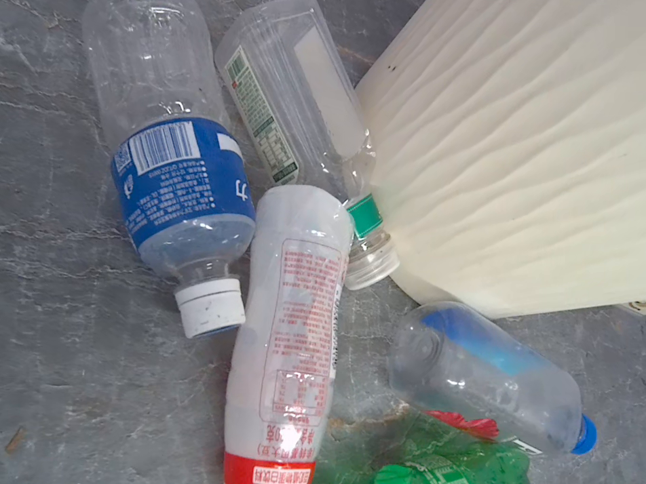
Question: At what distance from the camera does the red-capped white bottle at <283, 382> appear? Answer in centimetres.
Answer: About 21.6 centimeters.

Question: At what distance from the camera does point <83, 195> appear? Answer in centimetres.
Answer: About 24.4 centimeters.

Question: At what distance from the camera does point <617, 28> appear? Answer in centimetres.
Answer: About 17.3 centimeters.

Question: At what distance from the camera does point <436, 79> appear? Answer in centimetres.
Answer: About 25.4 centimeters.

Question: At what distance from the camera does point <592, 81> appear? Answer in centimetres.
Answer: About 18.5 centimeters.

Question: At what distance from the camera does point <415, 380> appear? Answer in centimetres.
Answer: About 28.2 centimeters.

